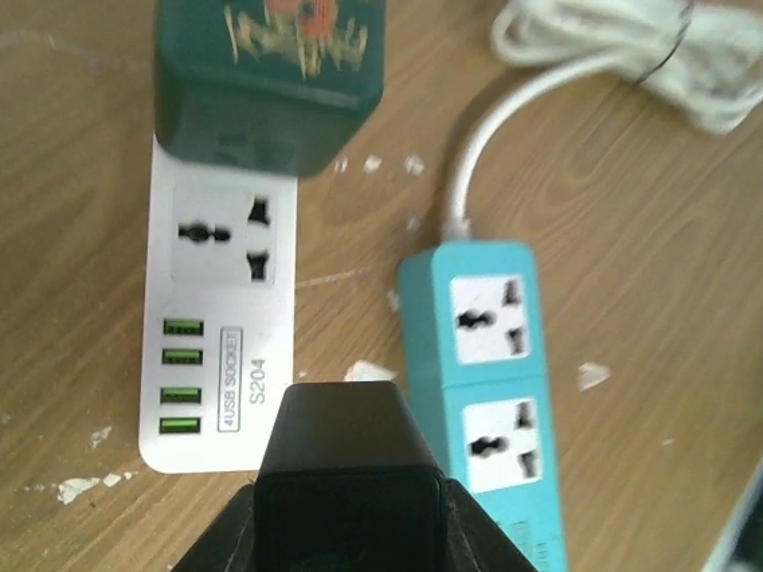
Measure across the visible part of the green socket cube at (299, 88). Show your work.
Physical size ~ 5.6 cm
Edge pixels: (155, 88), (382, 88)
Size in the image = 382 - 155 = 227 px
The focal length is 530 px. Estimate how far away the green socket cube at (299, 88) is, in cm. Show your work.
Depth = focal length * physical size / size in the image = 530 * 5.6 / 227 = 13.1 cm
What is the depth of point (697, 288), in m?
0.29
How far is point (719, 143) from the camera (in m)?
0.31
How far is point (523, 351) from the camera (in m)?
0.21
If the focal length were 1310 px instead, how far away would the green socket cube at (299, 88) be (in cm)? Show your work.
Depth = focal length * physical size / size in the image = 1310 * 5.6 / 227 = 32.3 cm
